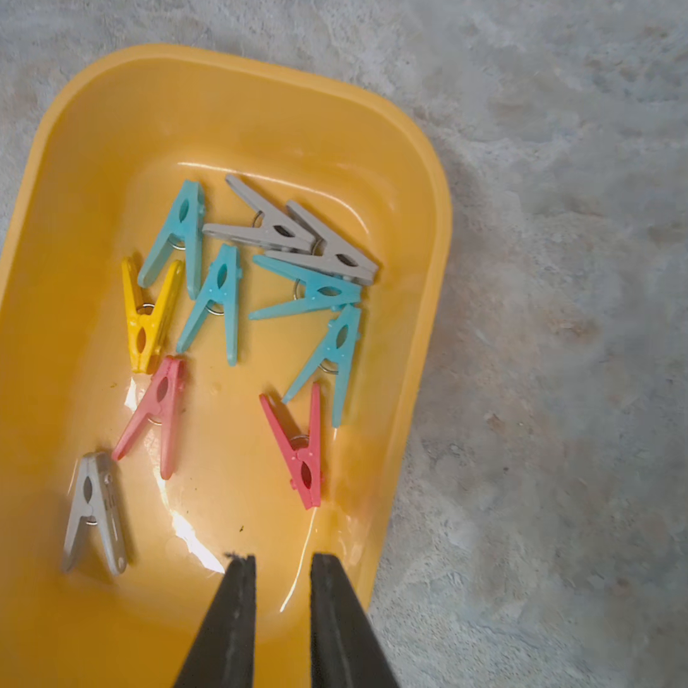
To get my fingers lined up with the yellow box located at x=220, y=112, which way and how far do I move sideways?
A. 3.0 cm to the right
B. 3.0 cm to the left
B. 3.0 cm to the left
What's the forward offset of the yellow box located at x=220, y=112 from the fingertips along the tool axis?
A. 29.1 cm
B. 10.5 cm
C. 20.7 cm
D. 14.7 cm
D. 14.7 cm
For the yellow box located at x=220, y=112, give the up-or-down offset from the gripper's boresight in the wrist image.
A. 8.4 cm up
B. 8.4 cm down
A. 8.4 cm up
